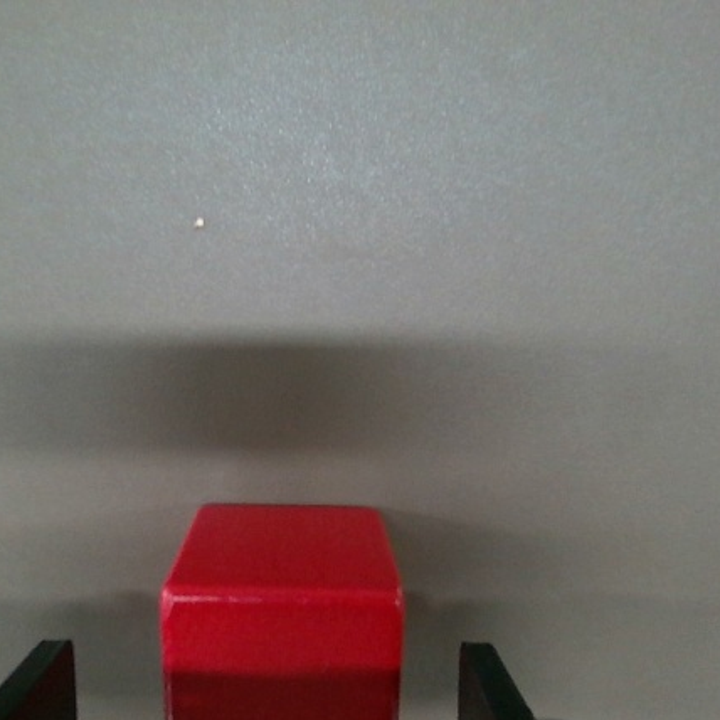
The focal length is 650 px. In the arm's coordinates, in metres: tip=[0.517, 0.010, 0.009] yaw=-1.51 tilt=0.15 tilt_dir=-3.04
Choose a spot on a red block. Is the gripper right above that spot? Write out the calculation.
Red block: at (280, 592)
Spot straight below the gripper: (268, 657)
Error right in the picture ≈ 0.005 m
Error up in the picture ≈ 0.032 m
Picture right, in the arm's axes = (cos(yaw), sin(yaw)) = (cos(-1.51), sin(-1.51)) = (0.061, -0.998)
Picture up, in the arm's axes = (-sin(yaw), cos(yaw)) = (0.998, 0.061)
Move = error right × picture right + error up × picture up = 0.005 × (0.061, -0.998) + 0.032 × (0.998, 0.061) = (0.032, -0.003) m
Goal = tip + move = (0.517, 0.010) + (0.032, -0.003) = (0.549, 0.007) m
Distance to move = √(0.032² + (-0.003)²) = 0.032 m
Lined up (within 0.02 m)? 0.032 ≥ 0.02, so no
